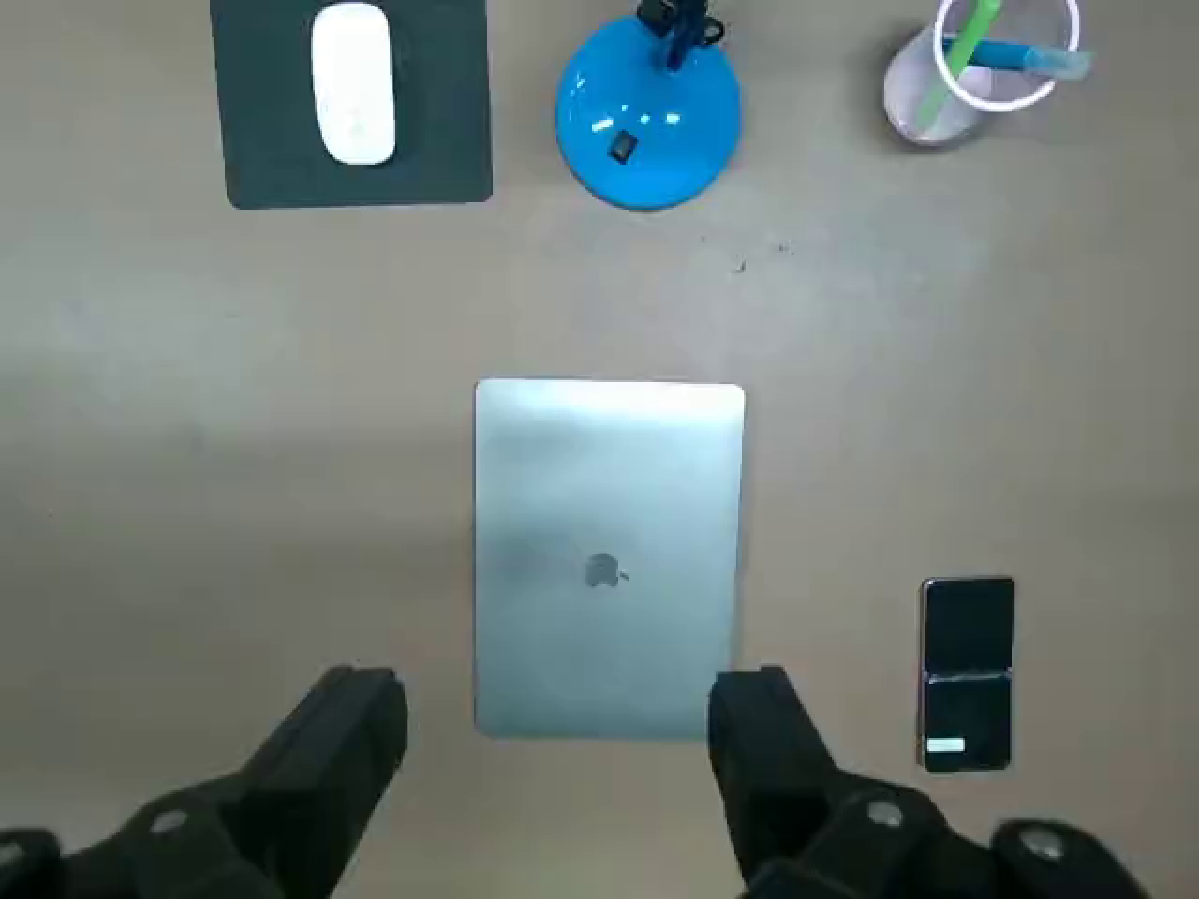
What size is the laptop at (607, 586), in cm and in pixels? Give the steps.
True size ≈ 30.1 cm
Opposite edges: (605, 736), (610, 382)
Size in the image = √((610 − 605)² + (736 − 382)²) = 354 px
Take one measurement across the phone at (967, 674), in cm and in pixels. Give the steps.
True size ≈ 7.6 cm
Opposite edges: (921, 674), (1011, 675)
Size in the image = √((1011 − 921)² + (675 − 674)²) = 90 px
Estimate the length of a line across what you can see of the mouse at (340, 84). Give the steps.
True size ≈ 5.8 cm
Opposite edges: (313, 86), (391, 81)
Size in the image = √((391 − 313)² + (86 − 81)²) = 78 px
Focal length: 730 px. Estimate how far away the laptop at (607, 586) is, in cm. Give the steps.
Distance from the camera = focal length × true size ÷ size in the image = 730 × 30.1 ÷ 354 = 62.1 cm
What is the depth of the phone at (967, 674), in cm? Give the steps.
Distance from the camera = focal length × true size ÷ size in the image = 730 × 7.6 ÷ 90 = 61.6 cm
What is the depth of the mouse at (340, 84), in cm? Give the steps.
Distance from the camera = focal length × true size ÷ size in the image = 730 × 5.8 ÷ 78 = 54.3 cm
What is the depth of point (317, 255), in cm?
56.7
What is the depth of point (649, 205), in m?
0.55
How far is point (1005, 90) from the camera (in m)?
0.49
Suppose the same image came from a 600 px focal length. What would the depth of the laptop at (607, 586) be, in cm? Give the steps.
Distance from the camera = focal length × true size ÷ size in the image = 600 × 30.1 ÷ 354 = 51.0 cm
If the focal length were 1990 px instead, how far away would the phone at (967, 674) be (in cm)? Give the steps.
Distance from the camera = focal length × true size ÷ size in the image = 1990 × 7.6 ÷ 90 = 168.0 cm
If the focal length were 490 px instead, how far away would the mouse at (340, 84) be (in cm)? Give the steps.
Distance from the camera = focal length × true size ÷ size in the image = 490 × 5.8 ÷ 78 = 36.4 cm
